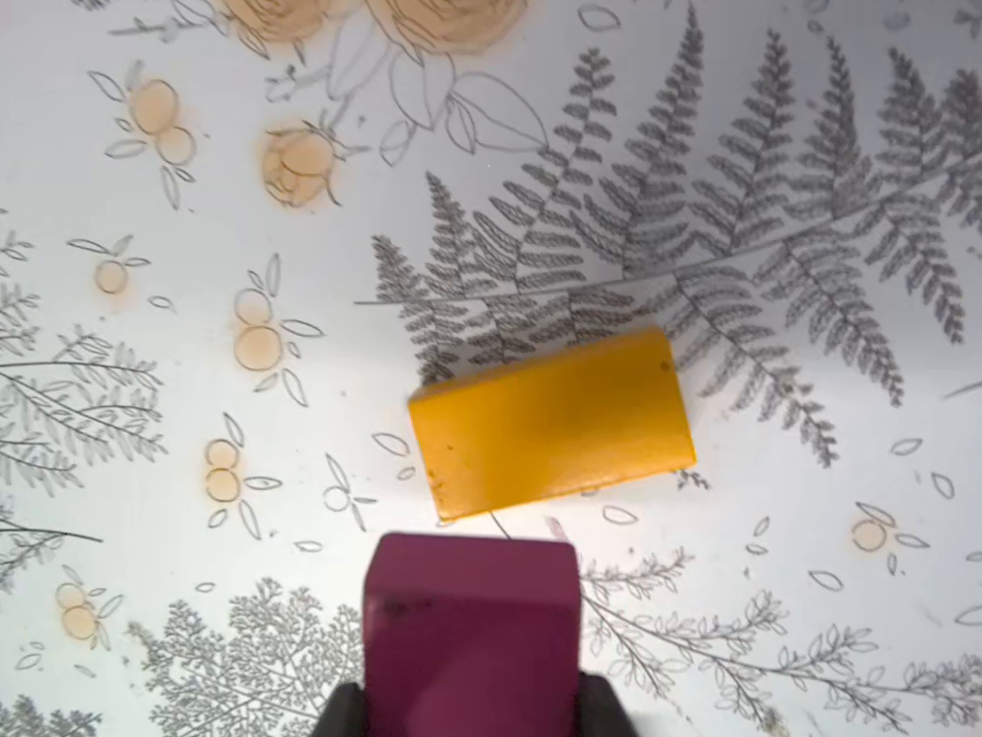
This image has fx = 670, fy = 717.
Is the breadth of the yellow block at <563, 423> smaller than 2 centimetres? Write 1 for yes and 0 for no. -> 0
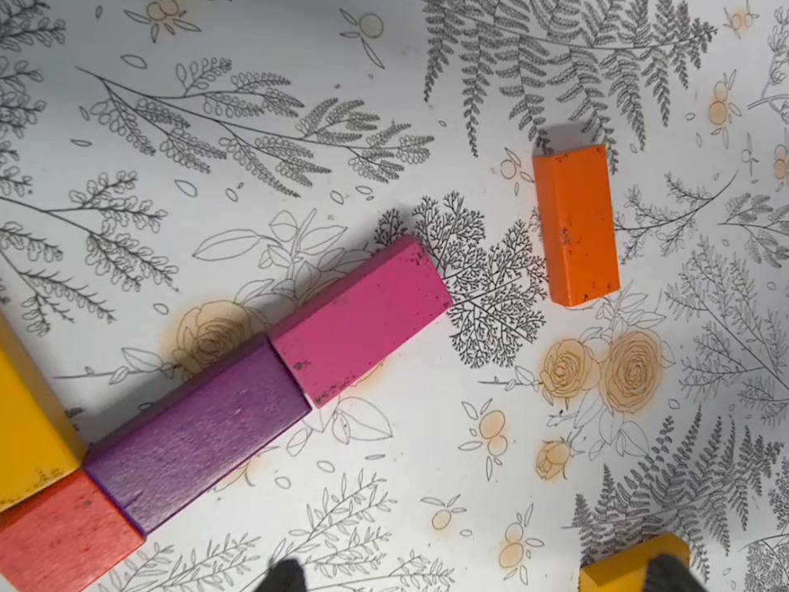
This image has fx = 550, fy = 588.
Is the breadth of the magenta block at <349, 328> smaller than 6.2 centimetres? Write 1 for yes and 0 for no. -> 1
